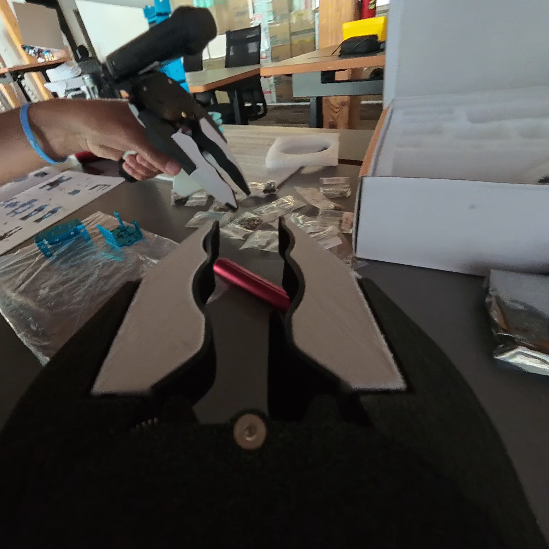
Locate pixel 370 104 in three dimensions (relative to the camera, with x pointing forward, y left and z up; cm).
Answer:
(348.2, -118.4, 215.8)

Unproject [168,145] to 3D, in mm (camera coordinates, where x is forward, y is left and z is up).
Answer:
(263, 105, 130)

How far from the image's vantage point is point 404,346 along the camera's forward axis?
7.6 centimetres

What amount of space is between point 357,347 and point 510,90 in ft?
1.592

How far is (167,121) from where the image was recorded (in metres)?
0.267

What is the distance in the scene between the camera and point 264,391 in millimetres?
201

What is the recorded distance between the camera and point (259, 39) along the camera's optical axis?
6.919 ft

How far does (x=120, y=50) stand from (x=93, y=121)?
80mm

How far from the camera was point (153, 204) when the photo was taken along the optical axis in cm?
43.5

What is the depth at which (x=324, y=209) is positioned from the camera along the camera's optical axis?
1.153 ft

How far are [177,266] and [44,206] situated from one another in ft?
1.819

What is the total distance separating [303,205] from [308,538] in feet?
1.187

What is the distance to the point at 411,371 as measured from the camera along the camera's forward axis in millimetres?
71

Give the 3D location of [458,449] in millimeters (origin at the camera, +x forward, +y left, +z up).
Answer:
(59, -33, -31)

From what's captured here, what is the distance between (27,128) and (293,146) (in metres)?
0.405

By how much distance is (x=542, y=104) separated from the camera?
0.363m

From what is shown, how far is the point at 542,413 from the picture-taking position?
17.9 centimetres

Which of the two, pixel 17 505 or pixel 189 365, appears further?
pixel 189 365

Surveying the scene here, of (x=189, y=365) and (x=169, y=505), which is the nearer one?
(x=169, y=505)

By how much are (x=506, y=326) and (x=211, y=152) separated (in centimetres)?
31.4
